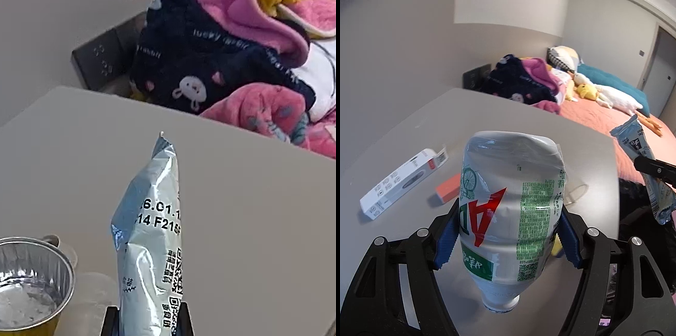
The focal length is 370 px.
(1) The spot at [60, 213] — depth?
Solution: approximately 12.9in
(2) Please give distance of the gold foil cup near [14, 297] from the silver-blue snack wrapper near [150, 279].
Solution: approximately 7.1in
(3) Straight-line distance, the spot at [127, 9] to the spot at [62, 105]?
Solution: approximately 9.3in
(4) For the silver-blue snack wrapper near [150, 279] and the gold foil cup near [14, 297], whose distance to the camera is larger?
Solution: the gold foil cup
